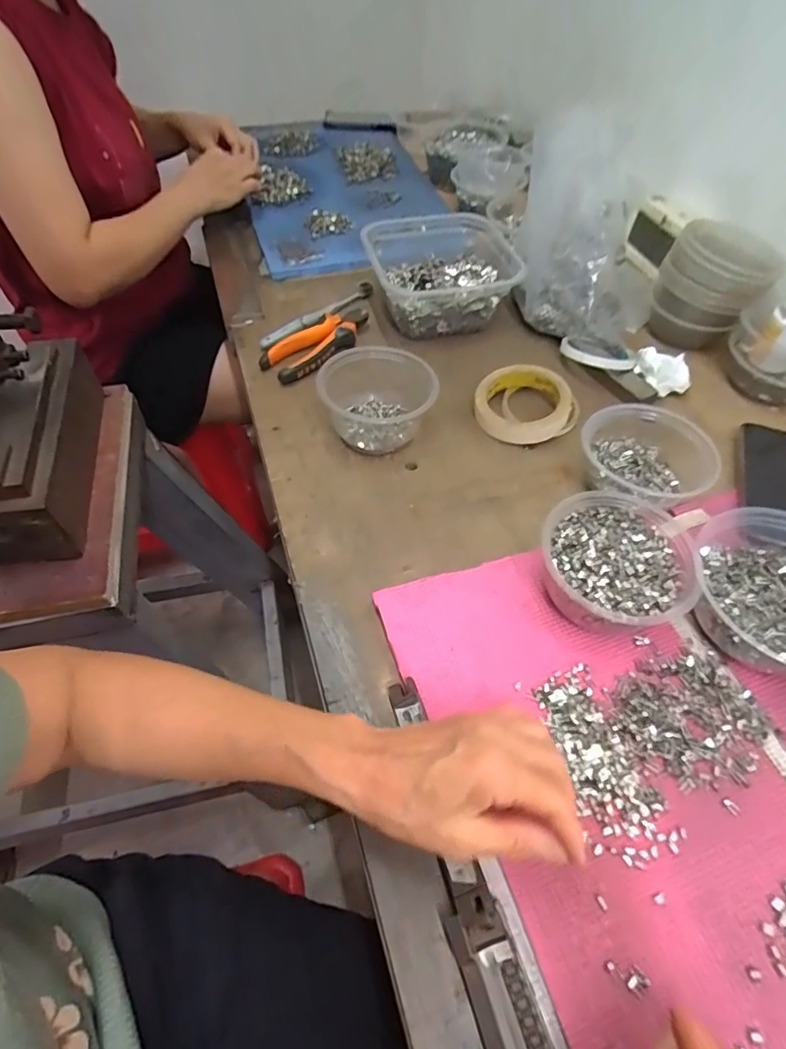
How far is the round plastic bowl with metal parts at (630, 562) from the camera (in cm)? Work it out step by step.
Endpoints: (542, 562), (697, 562)
Actual size ≈ 12.3 cm
Apparent size = 697 - 542 = 155 px
Focal length ≈ 540 px
Distance from the camera = focal length · actual size / apparent size = 540 · 12.3 / 155 = 42.9 cm
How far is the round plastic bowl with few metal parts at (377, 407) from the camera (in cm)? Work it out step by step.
Endpoints: (316, 390), (439, 390)
Actual size ≈ 12.5 cm
Apparent size = 439 - 316 = 123 px
Distance from the camera = focal length · actual size / apparent size = 540 · 12.5 / 123 = 54.9 cm
